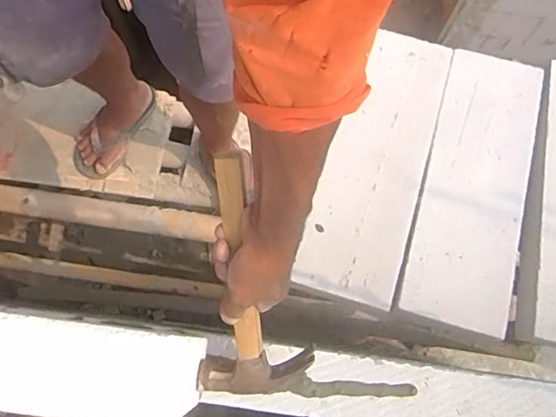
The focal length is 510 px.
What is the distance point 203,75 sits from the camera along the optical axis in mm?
659

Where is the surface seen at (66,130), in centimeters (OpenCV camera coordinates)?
(-47.2, -17.3, 114.4)

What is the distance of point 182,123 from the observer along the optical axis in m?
1.140

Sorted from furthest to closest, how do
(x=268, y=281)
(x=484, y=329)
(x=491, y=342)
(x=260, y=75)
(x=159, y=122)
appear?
1. (x=491, y=342)
2. (x=159, y=122)
3. (x=484, y=329)
4. (x=268, y=281)
5. (x=260, y=75)

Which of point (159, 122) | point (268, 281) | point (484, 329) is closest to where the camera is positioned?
point (268, 281)

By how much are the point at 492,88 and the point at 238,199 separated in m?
0.827

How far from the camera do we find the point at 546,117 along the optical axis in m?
1.058

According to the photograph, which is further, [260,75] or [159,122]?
[159,122]

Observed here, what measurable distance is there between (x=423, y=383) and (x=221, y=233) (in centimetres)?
30.7

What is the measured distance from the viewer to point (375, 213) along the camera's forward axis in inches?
39.27

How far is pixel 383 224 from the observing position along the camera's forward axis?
99.2cm

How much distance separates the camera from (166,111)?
3.740ft

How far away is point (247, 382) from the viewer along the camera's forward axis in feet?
1.776

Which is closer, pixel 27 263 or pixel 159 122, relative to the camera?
pixel 159 122

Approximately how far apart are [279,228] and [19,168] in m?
0.875

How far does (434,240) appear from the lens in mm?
980

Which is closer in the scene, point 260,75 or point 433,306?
point 260,75

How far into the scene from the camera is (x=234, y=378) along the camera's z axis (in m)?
0.543

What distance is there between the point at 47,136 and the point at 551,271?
1.054 meters

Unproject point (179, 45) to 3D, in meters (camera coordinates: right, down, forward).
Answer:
(-0.116, -0.194, 0.608)

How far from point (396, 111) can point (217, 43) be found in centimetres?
55.8

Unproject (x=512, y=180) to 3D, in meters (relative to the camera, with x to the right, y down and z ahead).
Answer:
(0.468, -0.056, 1.023)

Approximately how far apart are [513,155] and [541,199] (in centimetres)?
10.2
